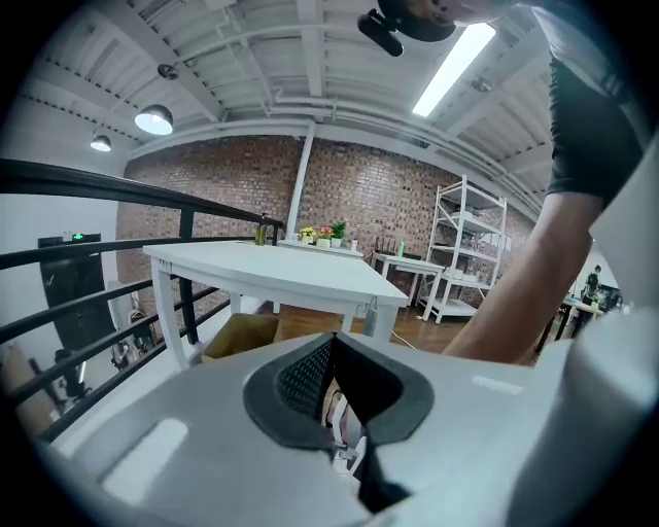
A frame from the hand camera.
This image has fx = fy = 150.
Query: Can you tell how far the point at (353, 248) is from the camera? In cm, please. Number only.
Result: 155
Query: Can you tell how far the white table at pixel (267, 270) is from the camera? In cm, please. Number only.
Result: 33
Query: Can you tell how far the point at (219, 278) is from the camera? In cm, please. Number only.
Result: 31
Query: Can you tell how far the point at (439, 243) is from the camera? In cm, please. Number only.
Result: 200
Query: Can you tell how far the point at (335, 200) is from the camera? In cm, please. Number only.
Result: 201
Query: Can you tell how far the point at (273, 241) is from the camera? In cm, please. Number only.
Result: 188
